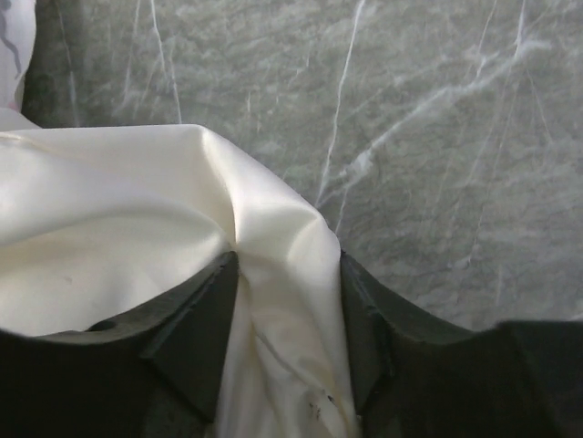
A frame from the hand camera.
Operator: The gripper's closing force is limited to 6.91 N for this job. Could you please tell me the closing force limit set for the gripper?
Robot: The gripper's closing force limit is 6.91 N.
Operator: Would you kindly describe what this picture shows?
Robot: A dark two-fingered gripper is at a fold of shiny cream cloth that lies over a grey surface with white marble-like veins.
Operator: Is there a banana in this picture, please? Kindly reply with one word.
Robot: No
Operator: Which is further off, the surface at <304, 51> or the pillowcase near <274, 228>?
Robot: surface at <304, 51>
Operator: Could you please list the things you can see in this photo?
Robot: I can see a smooth cream fabric, a grey marbled surface, dark gripper fingers and a bit of something pale at the upper left edge.
